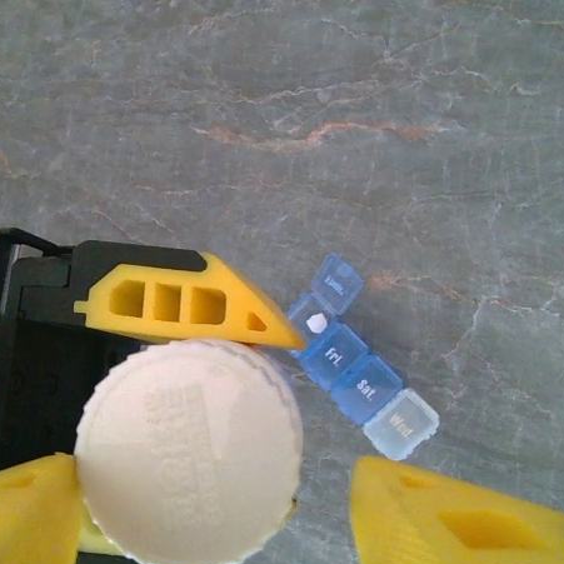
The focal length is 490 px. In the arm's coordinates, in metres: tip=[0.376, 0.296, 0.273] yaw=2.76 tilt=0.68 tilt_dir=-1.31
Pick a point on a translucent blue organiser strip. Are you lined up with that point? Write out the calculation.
Translucent blue organiser strip: at (365, 387)
Spot straight below the gripper: (218, 479)
Gap right in the picture ≈ -0.009 m, after correcting for the viewing angle (in raw pixels, the point is right of the landing spot)
Gap up in the picture ≈ -0.006 m, after correcting for the viewing angle (in raw pixels, the point is above the landing spot)
Picture right, in the arm's axes = (cos(yaw), sin(yaw)) = (cos(2.76), sin(2.76)) = (-0.928, 0.372)
Picture up, in the arm's axes = (-sin(yaw), cos(yaw)) = (-0.372, -0.928)
Move = gap right × picture right + gap up × picture up = -0.009 × (-0.928, 0.372) + (-0.006) × (-0.372, -0.928) = (0.011, 0.002) m
New position = tip + move = (0.376, 0.296) + (0.011, 0.002) = (0.387, 0.298) m
Distance to move = √(0.011² + 0.002²) = 0.011 m
Lined up (within 0.02 m)? 0.011 < 0.02, so yes
